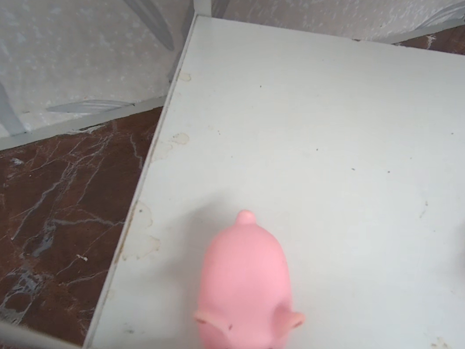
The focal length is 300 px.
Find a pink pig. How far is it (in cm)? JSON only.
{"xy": [247, 318], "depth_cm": 8.5}
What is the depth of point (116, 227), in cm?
30.0
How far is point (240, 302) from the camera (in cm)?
8.7
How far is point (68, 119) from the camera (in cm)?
38.3
